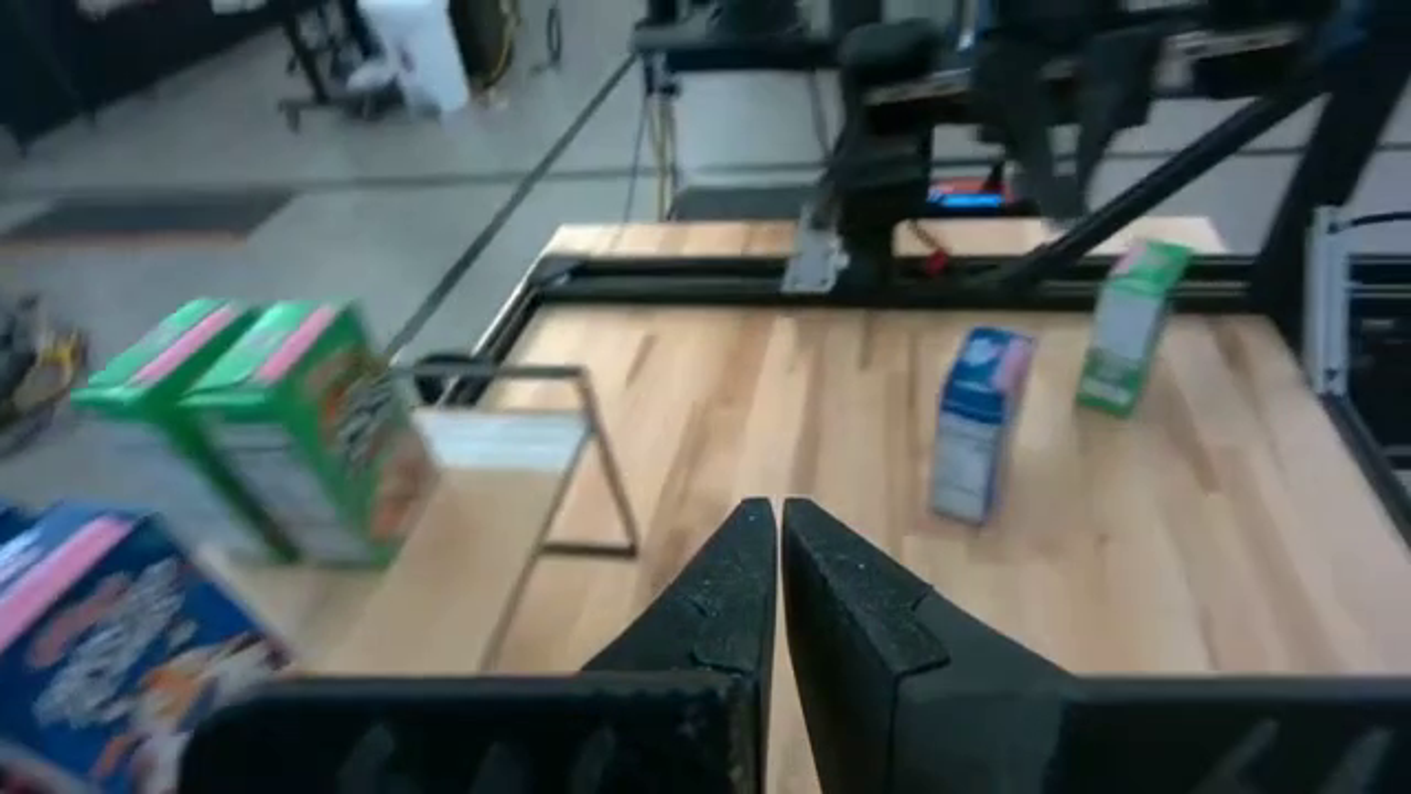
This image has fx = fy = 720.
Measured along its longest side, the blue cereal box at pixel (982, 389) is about 13.6 cm.
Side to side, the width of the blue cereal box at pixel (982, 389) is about 4.5 cm.
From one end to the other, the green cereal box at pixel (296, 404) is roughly 12.3 cm.
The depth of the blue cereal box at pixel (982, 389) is 44.5 cm.
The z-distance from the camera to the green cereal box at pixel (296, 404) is 30.4 cm.
